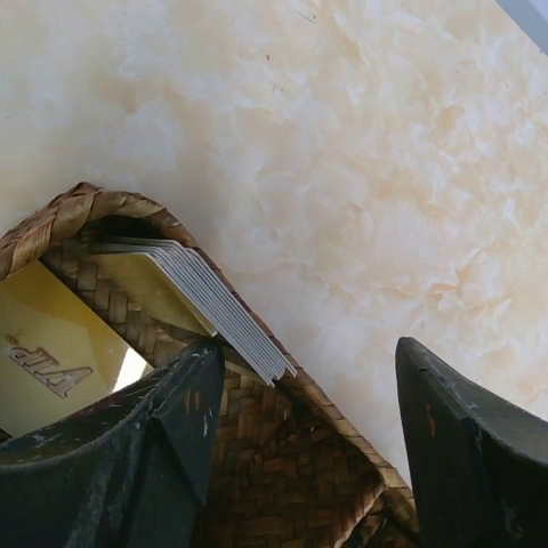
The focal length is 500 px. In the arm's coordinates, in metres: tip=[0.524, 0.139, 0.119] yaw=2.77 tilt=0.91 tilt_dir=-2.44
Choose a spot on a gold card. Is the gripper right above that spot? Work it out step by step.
Gold card: at (27, 356)
Spot straight below the gripper: (287, 337)
Gap right in the picture ~ -0.071 m
Gap up in the picture ~ -0.016 m
Picture right, in the arm's axes = (cos(yaw), sin(yaw)) = (cos(2.77), sin(2.77)) = (-0.932, 0.363)
Picture up, in the arm's axes = (-sin(yaw), cos(yaw)) = (-0.363, -0.932)
Move = gap right * picture right + gap up * picture up = -0.071 * (-0.932, 0.363) + (-0.016) * (-0.363, -0.932) = (0.072, -0.011) m
New position = tip + move = (0.524, 0.139) + (0.072, -0.011) = (0.596, 0.128) m
Length of the move = sqrt(0.072**2 + (-0.011)**2) = 0.073 m
Lined up (within 0.02 m)? 0.073 >= 0.02, so no
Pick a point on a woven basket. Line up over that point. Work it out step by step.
Woven basket: at (306, 488)
Spot straight below the gripper: (287, 337)
Gap right in the picture ~ 0.031 m
Gap up in the picture ~ -0.079 m
Picture right, in the arm's axes = (cos(yaw), sin(yaw)) = (cos(2.77), sin(2.77)) = (-0.932, 0.363)
Picture up, in the arm's axes = (-sin(yaw), cos(yaw)) = (-0.363, -0.932)
Move = gap right * picture right + gap up * picture up = 0.031 * (-0.932, 0.363) + (-0.079) * (-0.363, -0.932) = (0.000, 0.085) m
New position = tip + move = (0.524, 0.139) + (0.000, 0.085) = (0.524, 0.224) m
Length of the move = sqrt(0.000**2 + 0.085**2) = 0.085 m
Lined up before the move (within 0.02 m)? 0.085 >= 0.02, so no
